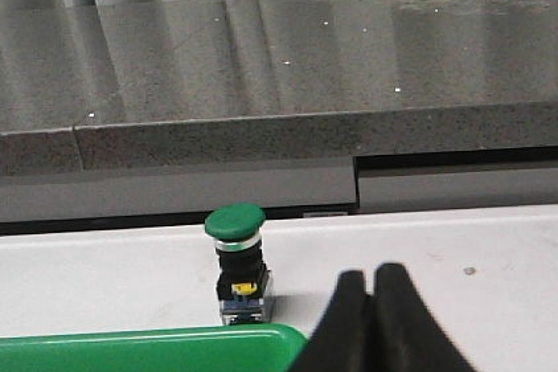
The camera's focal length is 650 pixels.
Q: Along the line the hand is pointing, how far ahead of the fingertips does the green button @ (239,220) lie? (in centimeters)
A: 27.1 cm from the fingertips.
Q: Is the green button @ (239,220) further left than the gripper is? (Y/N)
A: Y
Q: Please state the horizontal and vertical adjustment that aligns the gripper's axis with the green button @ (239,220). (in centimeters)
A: You'd move 8.5 cm to the left and 12.3 cm down.
